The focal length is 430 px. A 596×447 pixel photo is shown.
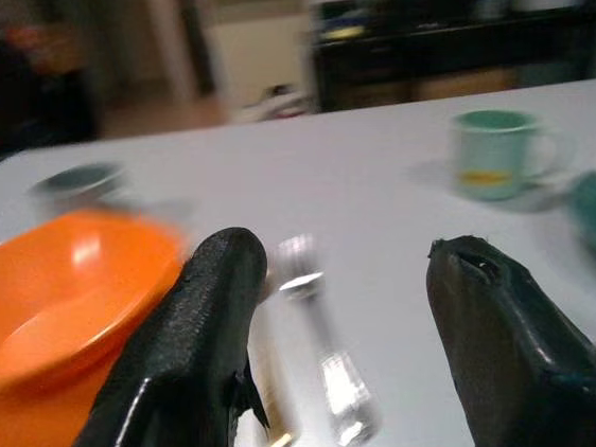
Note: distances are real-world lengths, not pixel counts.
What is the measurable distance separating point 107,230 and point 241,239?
341mm

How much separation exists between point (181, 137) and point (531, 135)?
62.0cm

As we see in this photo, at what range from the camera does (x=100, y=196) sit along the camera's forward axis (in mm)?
435

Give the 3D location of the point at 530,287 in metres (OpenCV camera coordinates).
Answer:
(0.038, 0.011, 0.069)

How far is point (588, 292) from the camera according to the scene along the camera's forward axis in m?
0.323

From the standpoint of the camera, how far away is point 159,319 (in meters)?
0.064

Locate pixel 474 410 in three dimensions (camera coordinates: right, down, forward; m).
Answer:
(0.031, 0.033, 0.076)

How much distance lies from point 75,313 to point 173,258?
0.100 m

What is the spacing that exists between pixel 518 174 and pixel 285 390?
323mm

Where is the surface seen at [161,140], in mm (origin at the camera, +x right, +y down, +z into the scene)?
(-262, -160, 836)

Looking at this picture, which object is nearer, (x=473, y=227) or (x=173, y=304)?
(x=173, y=304)

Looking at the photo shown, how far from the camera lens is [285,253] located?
419mm

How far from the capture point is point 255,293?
3.53 inches

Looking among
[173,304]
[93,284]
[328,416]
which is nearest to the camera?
[173,304]

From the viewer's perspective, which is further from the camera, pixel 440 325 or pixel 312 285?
pixel 312 285

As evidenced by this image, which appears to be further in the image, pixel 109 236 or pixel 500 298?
pixel 109 236

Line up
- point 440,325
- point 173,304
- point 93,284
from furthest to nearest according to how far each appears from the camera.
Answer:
point 93,284, point 440,325, point 173,304

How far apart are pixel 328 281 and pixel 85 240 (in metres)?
0.217

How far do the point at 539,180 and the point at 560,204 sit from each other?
5.5 cm

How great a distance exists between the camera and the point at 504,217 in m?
0.424

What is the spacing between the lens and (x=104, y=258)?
0.380 metres

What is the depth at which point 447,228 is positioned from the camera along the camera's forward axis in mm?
426

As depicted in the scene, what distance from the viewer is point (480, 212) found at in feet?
1.445
